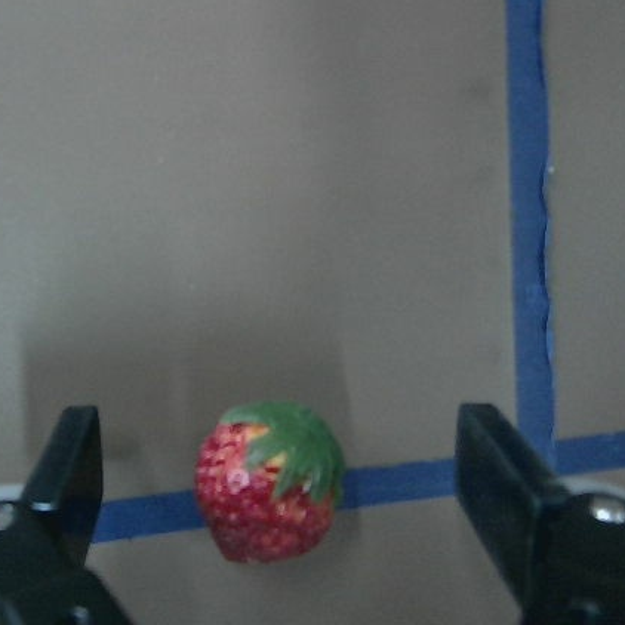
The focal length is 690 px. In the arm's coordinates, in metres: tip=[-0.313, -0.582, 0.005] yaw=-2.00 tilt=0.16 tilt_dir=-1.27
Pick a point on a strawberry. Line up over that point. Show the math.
Strawberry: at (270, 465)
Where the gripper would land: (278, 435)
Error right in the image ≈ -0.005 m
Error up in the image ≈ 0.002 m
Image right, in the arm's axes = (cos(yaw), sin(yaw)) = (cos(-2.00), sin(-2.00)) = (-0.416, -0.909)
Image up, in the arm's axes = (-sin(yaw), cos(yaw)) = (0.909, -0.416)
Move = error right · image right + error up · image up = -0.005 · (-0.416, -0.909) + 0.002 · (0.909, -0.416) = (0.004, 0.004) m
New position = tip + move = (-0.313, -0.582) + (0.004, 0.004) = (-0.309, -0.578) m
Length of the move = √(0.004² + 0.004²) = 0.006 m
Lined up to begin with (within 0.02 m)? 0.006 < 0.02, so yes
